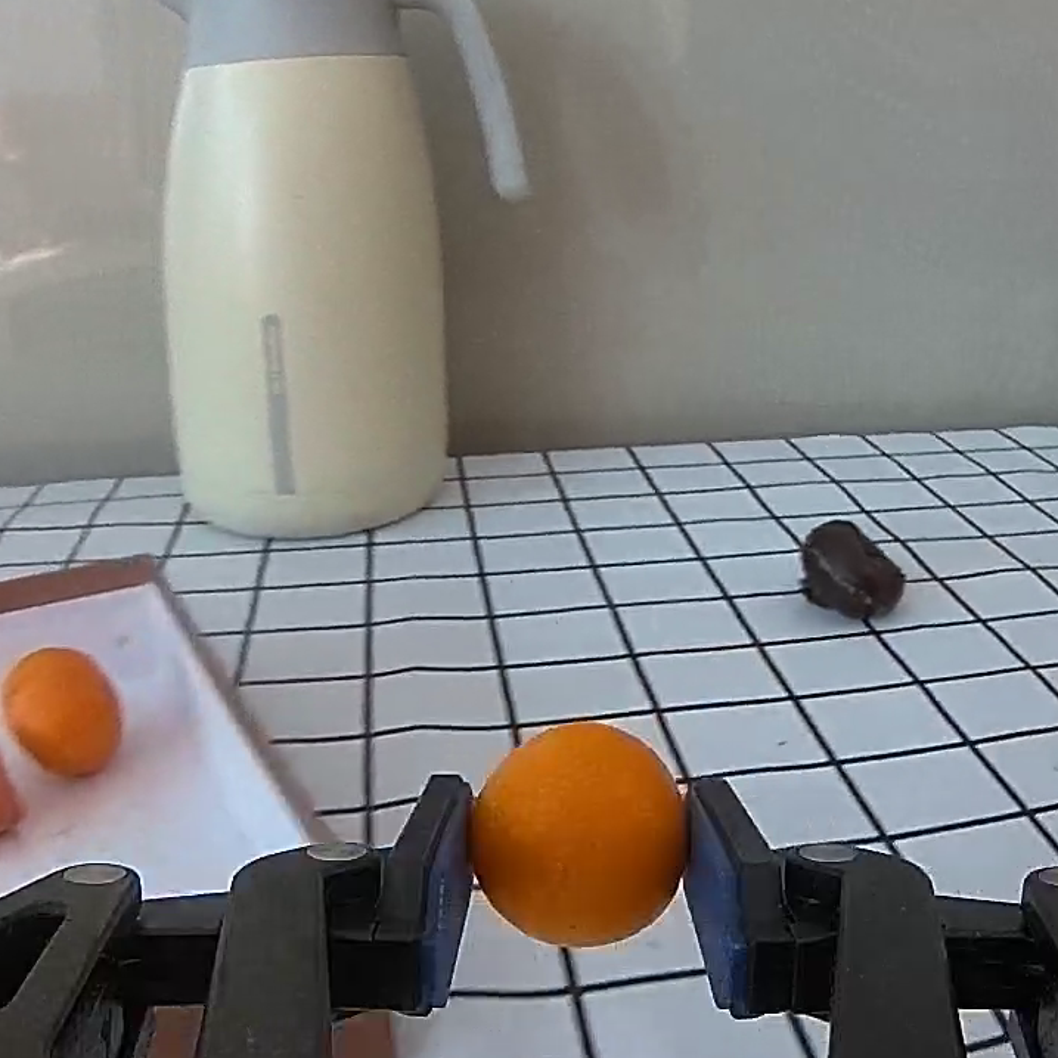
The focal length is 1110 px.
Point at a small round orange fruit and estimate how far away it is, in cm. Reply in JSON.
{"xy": [577, 831], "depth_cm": 13.5}
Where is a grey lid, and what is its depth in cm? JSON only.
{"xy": [292, 8], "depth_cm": 42.0}
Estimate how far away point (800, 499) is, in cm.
54.0
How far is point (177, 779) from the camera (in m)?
0.313
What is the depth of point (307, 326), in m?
0.457
